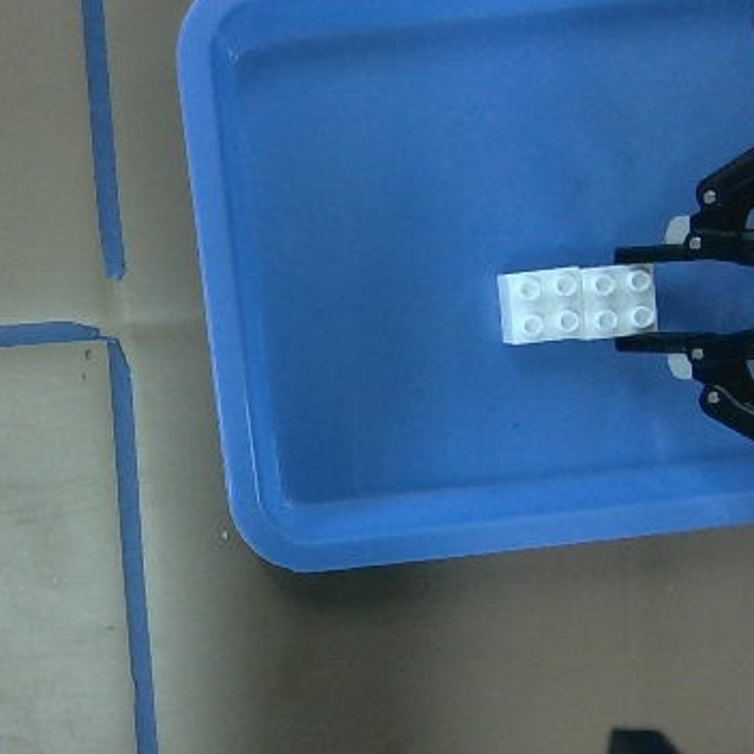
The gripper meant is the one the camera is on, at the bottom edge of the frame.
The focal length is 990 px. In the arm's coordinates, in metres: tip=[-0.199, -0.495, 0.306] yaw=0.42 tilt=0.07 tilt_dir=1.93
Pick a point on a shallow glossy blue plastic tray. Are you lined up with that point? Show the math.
Shallow glossy blue plastic tray: at (423, 123)
Spot straight below the gripper: (261, 488)
Gap right in the image ≈ 0.078 m
Gap up in the image ≈ 0.165 m
Image right, in the arm's axes = (cos(yaw), sin(yaw)) = (cos(0.42), sin(0.42)) = (0.913, 0.408)
Image up, in the arm's axes = (-sin(yaw), cos(yaw)) = (-0.408, 0.913)
Move = gap right × image right + gap up × image up = 0.078 × (0.913, 0.408) + 0.165 × (-0.408, 0.913) = (0.004, 0.182) m
Goal = tip + move = (-0.199, -0.495) + (0.004, 0.182) = (-0.195, -0.313) m
Length of the move = √(0.004² + 0.182²) = 0.182 m
Lined up (within 0.02 m)? 0.182 ≥ 0.02, so no
